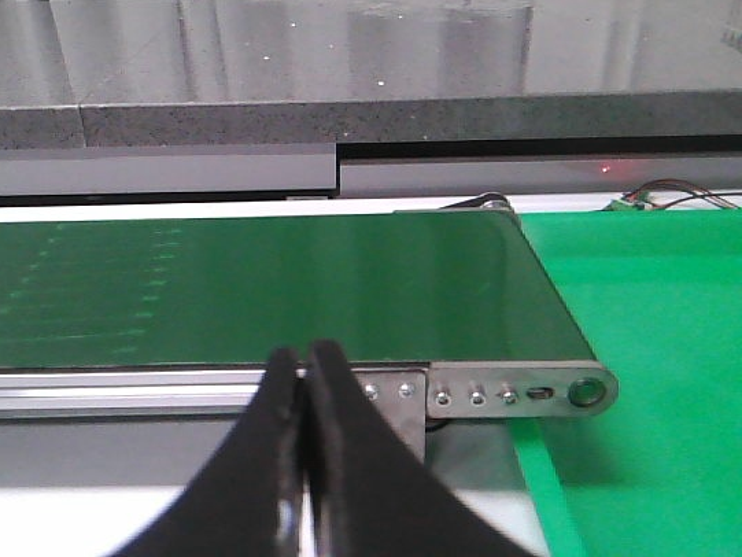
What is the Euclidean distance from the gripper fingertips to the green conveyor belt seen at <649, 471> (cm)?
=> Around 27 cm, I'd say.
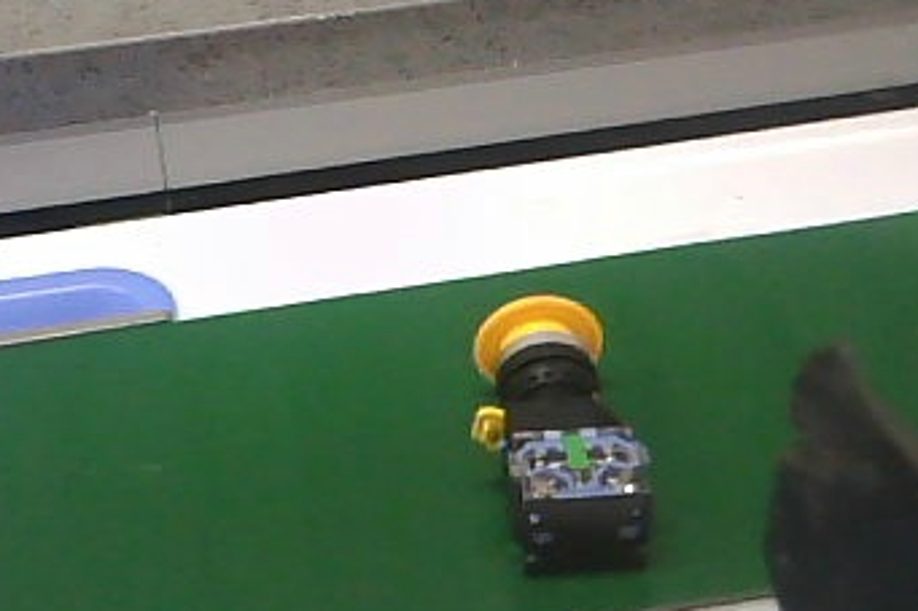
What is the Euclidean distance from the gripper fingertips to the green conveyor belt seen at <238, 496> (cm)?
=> Around 27 cm, I'd say.
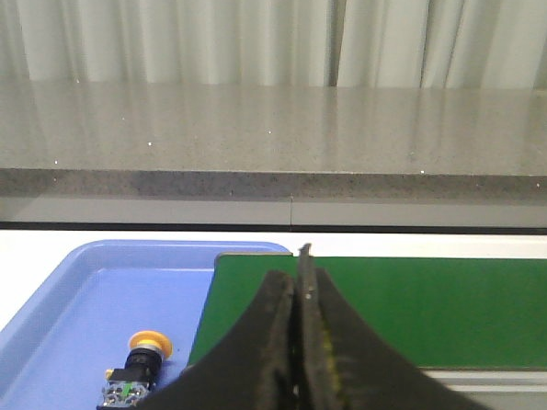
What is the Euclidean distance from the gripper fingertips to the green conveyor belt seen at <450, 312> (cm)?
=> Around 30 cm, I'd say.
